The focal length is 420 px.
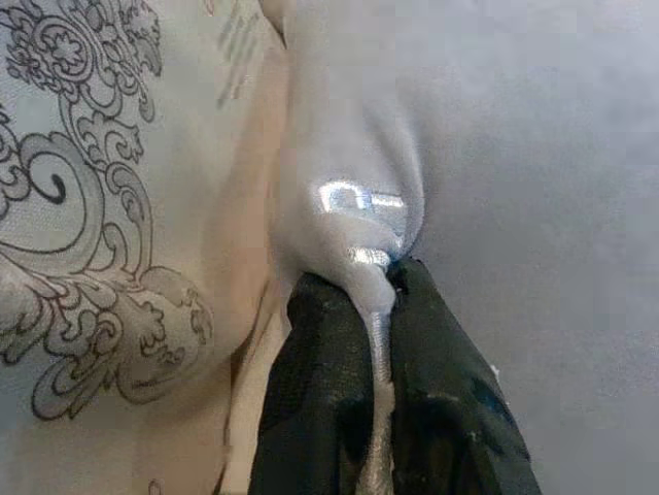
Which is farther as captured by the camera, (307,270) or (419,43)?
(419,43)

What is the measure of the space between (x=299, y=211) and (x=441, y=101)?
0.05 metres

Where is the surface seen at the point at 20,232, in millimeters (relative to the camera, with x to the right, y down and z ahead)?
(-78, -4, 104)

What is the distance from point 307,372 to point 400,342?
16 millimetres

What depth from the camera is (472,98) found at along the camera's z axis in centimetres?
10.8

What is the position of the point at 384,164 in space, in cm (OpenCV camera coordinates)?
(1.2, -2.0, 10.1)

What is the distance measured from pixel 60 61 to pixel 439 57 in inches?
4.49

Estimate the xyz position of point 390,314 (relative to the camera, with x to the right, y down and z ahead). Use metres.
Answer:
(0.010, 0.011, 0.075)

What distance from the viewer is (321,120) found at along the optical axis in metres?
0.10

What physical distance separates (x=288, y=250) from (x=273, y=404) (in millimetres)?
39

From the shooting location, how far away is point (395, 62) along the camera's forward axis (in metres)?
0.11

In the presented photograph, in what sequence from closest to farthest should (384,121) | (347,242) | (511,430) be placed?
(511,430) < (347,242) < (384,121)

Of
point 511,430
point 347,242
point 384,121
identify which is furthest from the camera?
point 384,121

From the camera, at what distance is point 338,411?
0.06 metres

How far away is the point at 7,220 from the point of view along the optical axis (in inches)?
4.03

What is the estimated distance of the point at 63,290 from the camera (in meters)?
0.11

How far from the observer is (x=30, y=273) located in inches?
4.04

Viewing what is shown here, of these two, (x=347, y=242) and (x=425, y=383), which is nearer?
(x=425, y=383)

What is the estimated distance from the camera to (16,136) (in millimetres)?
111

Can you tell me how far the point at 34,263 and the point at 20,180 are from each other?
22 millimetres

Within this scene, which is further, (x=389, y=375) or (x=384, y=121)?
(x=384, y=121)

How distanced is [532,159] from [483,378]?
0.226ft

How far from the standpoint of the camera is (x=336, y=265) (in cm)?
8.0
